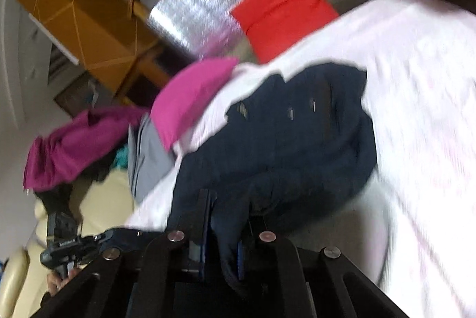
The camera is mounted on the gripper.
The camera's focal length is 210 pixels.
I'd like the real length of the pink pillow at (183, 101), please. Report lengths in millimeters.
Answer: Approx. 362 mm
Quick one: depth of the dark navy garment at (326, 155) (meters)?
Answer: Approx. 0.211 m
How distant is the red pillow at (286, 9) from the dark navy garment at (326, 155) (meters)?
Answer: Approx. 0.762 m
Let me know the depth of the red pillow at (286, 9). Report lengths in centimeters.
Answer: Approx. 71.8 cm
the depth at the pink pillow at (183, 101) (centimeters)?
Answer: Approx. 75.0 cm
